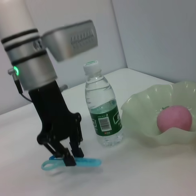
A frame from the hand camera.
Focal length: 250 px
Q1. I'd like to know how much farther the spot at pixel <68, 18> is than the spot at pixel <50, 83> from where the camera is. Use metres.
A1. 0.490

Q2. camera to the spot at pixel <71, 178> distance pls
Use metres.
A2. 0.461

Q3. Quick check: how far is the spot at pixel <149, 168> from the scissors at <89, 163>? Use metres.
A3. 0.106

Q4. The spot at pixel <146, 145> and the spot at pixel <193, 176>: which of them is farther from the lens?
A4. spot at pixel <146, 145>

Q5. I want to know how far the scissors at <89, 163> is from the camera. Use metres.
A5. 0.431

Q6. From this vantage point, how far off is the spot at pixel <149, 168>? Use metres.
A6. 0.433

Q7. How far is the spot at pixel <146, 145> away from the spot at pixel <71, 178>? Use metres.
A7. 0.159

Q8. Along the viewing direction, how far away is the spot at pixel <181, 172>? Use metres.
A8. 0.405

